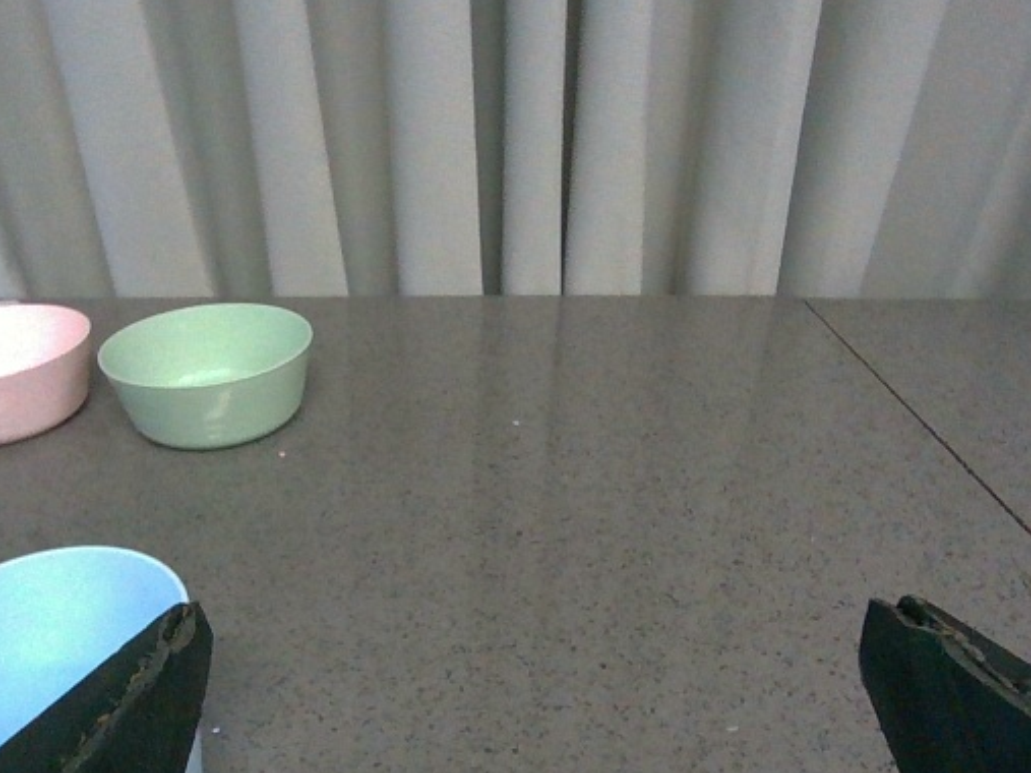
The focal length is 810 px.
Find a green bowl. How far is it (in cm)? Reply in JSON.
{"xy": [177, 395], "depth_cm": 41.3}
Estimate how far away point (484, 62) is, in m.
0.583
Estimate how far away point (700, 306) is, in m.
0.621
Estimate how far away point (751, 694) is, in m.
0.291
